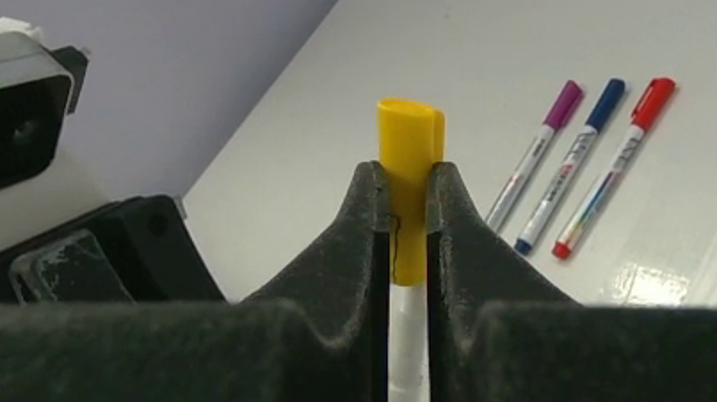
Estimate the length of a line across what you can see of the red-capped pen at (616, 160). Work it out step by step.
Real size ≈ 13.9 cm
Endpoints: (558, 256), (667, 78)
Apparent size = √((667 - 558)² + (256 - 78)²) = 209 px
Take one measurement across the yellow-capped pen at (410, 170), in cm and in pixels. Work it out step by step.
Real size ≈ 3.5 cm
Endpoints: (410, 102), (410, 285)
Apparent size = 285 - 102 = 183 px
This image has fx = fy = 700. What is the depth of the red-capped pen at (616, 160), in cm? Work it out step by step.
Distance = focal length × real size / apparent size = 700 × 13.9 / 209 = 46.6 cm
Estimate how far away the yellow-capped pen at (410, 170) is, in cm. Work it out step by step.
Distance = focal length × real size / apparent size = 700 × 3.5 / 183 = 13.4 cm
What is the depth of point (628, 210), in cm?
42.1
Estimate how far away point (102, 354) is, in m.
0.034
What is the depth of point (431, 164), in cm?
13.6
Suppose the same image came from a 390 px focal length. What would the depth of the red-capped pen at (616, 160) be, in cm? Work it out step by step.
Distance = focal length × real size / apparent size = 390 × 13.9 / 209 = 25.9 cm
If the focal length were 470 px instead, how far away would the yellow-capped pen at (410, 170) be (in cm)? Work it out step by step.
Distance = focal length × real size / apparent size = 470 × 3.5 / 183 = 9.0 cm
